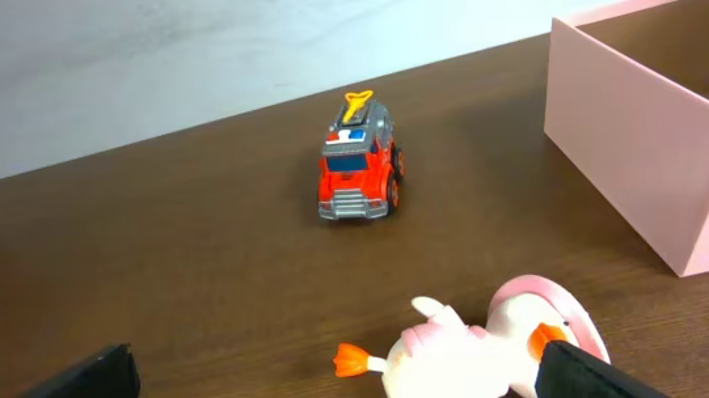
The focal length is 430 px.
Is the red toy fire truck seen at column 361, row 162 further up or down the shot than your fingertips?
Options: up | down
up
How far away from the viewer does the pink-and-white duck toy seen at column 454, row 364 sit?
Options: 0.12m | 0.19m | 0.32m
0.19m
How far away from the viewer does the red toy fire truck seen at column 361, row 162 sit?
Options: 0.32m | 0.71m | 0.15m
0.32m
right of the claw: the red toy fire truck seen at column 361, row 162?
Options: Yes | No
Yes
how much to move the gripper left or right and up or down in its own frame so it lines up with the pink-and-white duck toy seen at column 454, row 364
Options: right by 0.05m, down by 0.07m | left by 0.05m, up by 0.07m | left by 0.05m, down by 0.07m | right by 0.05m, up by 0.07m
right by 0.05m, down by 0.07m
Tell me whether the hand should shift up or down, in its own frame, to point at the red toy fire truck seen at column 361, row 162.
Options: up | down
down
